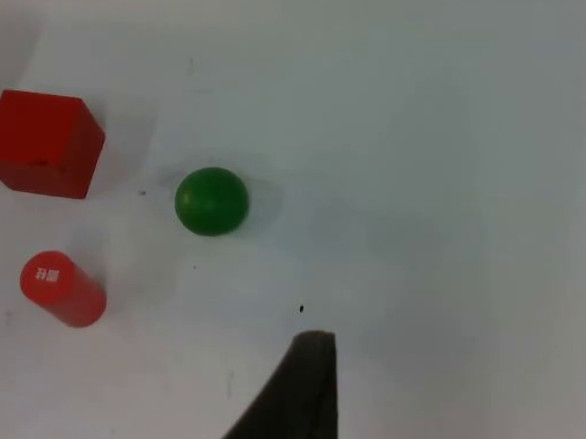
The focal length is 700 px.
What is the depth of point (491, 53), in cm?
51.9
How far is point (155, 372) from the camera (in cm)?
41.1
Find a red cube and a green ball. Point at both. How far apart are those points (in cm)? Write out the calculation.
Red cube: at (44, 145), depth ~ 41.7 cm
Green ball: at (212, 199), depth ~ 41.8 cm
Difference across the image ~ 10.2 cm
Depth difference = 41.8 - 41.7 = 0.1 cm
Straight-line distance = sqrt(difference across the image**2 + depth difference**2) = sqrt(10.2**2 + 0.1**2) = 10.2 cm
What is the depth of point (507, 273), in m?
0.445
